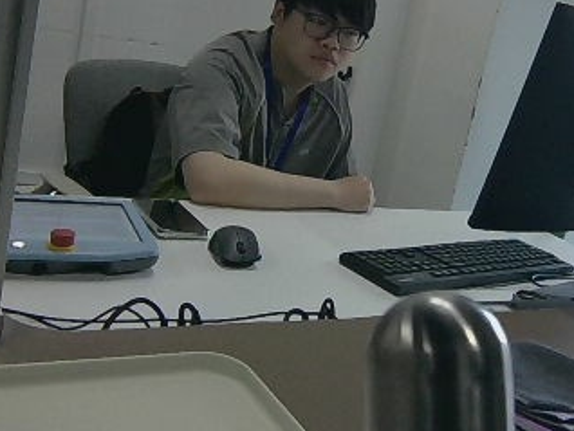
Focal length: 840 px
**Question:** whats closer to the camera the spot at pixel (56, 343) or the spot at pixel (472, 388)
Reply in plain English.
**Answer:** The closer one is the spot at pixel (472, 388).

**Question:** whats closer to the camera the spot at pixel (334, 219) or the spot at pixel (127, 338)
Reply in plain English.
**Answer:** The closer one is the spot at pixel (127, 338).

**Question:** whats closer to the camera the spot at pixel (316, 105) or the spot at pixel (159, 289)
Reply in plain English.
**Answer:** The closer one is the spot at pixel (159, 289).

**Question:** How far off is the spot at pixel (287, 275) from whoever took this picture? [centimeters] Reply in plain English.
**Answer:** Around 121.5cm.

